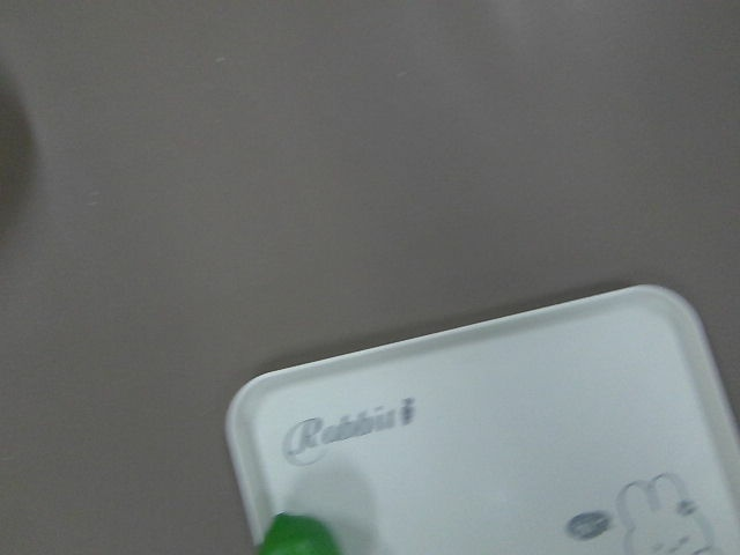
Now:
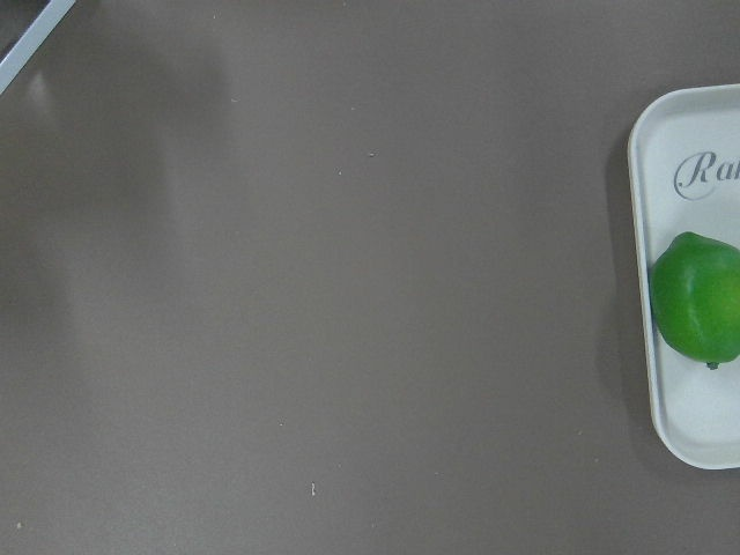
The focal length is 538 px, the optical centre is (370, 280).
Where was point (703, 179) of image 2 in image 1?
[312, 444]
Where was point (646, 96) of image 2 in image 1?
[253, 372]
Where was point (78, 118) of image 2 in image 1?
out of view
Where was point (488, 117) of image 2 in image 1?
[110, 410]
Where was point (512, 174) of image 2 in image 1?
[138, 460]
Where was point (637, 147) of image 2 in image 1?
[242, 423]
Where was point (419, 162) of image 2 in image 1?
[51, 460]
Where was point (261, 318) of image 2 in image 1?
out of view
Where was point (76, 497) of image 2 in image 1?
out of view
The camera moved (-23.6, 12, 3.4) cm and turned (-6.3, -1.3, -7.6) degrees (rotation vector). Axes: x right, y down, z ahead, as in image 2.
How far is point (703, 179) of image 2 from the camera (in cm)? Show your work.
Match in image 1: (312, 444)
Lens distortion: small
With the camera's turn undone = (312, 444) rotated by (6.3, 1.3, 7.6) degrees = (309, 373)
Parallax in x = 309 - 703 = -394 px
Pixels from centre = 309 - 370 = -61 px
Depth = (focal length · move right - pixels from centre · move ahead) / parallax = (538 · (-23.6) - (-61) · 3.4) / (-394) = (-12696.8 - (-207.4)) / (-394) = -12489.4 / (-394) = 31.7 cm
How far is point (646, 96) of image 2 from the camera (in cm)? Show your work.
Match in image 1: (253, 372)
Lens distortion: small
With the camera's turn undone = (253, 372) rotated by (6.3, 1.3, 7.6) degrees = (260, 297)
Parallax in x = 260 - 646 = -386 px
Pixels from centre = 260 - 370 = -110 px
Depth = (focal length · move right - pixels from centre · move ahead) / parallax = (538 · (-23.6) - (-110) · 3.4) / (-386) = (-12696.8 - (-374)) / (-386) = -12322.8 / (-386) = 31.9 cm
